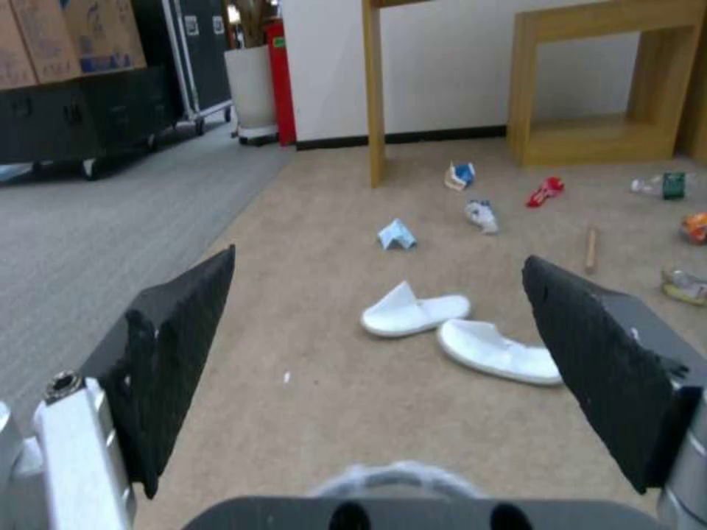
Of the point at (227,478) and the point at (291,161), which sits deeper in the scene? the point at (291,161)
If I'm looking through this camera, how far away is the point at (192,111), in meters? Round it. about 2.8 m
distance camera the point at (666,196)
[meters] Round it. about 1.2 m
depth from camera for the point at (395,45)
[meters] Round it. about 1.9 m
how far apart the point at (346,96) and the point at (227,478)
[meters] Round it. about 1.8 m
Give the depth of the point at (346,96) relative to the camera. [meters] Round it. about 2.0 m
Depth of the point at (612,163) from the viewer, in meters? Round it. about 1.5 m
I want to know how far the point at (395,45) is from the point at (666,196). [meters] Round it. about 1.3 m
